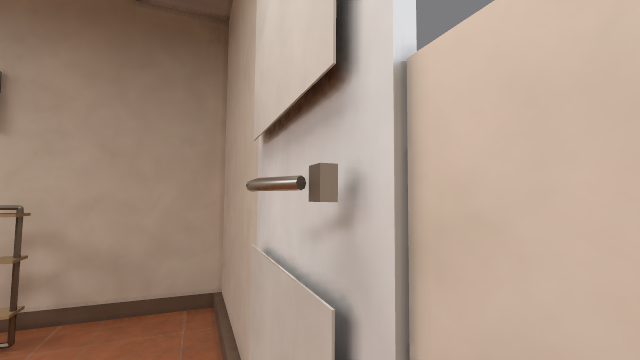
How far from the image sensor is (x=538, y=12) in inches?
10.21

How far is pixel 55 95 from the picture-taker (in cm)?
252.2

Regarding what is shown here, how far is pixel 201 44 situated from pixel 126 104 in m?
0.902

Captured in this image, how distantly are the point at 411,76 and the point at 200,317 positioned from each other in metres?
2.824

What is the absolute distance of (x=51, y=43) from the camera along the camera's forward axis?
2531mm

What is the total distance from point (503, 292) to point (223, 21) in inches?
136.27

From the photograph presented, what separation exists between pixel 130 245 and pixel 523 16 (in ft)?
10.168

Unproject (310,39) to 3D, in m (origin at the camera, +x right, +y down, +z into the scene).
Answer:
(-0.019, -0.283, 0.614)

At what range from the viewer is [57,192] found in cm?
249.1

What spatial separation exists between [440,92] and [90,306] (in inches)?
125.13

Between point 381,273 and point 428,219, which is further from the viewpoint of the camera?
point 381,273

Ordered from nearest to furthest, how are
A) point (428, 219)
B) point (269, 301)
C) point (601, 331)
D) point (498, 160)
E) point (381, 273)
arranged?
point (601, 331)
point (498, 160)
point (428, 219)
point (381, 273)
point (269, 301)

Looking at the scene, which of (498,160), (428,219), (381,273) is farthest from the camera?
(381,273)

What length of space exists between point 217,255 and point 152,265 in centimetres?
55.1

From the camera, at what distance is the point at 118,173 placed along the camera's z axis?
2.660m

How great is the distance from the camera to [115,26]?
2.712 m

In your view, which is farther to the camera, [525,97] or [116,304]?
[116,304]

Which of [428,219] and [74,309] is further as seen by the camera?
[74,309]

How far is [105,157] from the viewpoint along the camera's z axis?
263.0 cm

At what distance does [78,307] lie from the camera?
2.486 m

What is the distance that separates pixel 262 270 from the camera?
3.174ft

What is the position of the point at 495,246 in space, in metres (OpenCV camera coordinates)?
(0.167, 0.063, 0.290)

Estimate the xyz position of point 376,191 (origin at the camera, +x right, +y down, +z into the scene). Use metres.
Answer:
(0.083, 0.017, 0.446)
